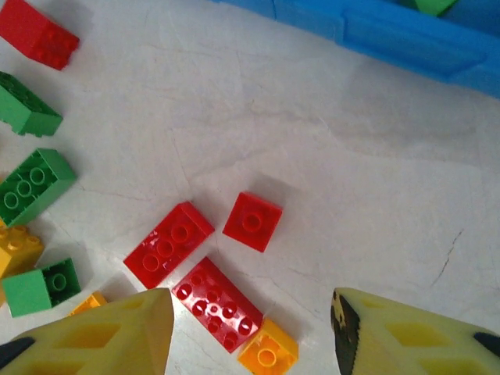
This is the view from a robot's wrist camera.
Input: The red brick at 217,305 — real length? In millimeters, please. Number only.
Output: 64
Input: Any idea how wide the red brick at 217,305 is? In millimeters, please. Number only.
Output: 36
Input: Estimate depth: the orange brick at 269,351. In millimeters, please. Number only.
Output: 215
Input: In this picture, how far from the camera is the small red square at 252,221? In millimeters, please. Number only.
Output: 210
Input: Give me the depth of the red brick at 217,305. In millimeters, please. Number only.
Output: 220
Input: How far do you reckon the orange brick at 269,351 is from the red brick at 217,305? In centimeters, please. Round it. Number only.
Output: 5
